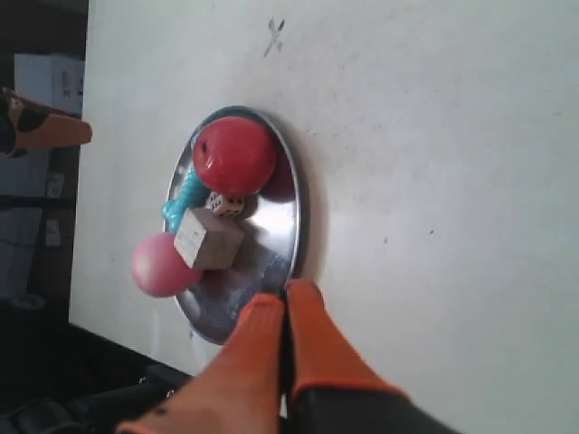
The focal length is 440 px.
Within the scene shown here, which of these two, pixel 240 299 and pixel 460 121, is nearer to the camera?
pixel 460 121

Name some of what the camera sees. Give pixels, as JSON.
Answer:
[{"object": "dark drop", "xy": [45, 363]}]

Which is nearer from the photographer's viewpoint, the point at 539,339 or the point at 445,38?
the point at 539,339

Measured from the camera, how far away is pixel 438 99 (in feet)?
1.072

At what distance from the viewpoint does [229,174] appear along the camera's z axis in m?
0.420

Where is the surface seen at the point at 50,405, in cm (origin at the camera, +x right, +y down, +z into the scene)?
(-24.3, 21.2, 45.9)

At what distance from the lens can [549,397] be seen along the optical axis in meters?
0.255

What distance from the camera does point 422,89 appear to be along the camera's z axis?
1.108ft

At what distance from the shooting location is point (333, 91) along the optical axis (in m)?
0.400

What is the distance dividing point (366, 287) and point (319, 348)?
0.912 ft

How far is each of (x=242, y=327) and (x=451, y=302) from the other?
0.805 ft

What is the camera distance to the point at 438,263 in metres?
0.311

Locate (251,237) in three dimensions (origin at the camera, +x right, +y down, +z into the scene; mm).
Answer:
(-38, 40, 456)

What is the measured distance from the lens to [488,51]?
11.95 inches

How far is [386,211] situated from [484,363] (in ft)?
0.402

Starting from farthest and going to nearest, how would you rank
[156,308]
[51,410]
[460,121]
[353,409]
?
[156,308] → [51,410] → [460,121] → [353,409]

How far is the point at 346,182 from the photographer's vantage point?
0.377m

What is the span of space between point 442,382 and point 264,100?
12.31 inches
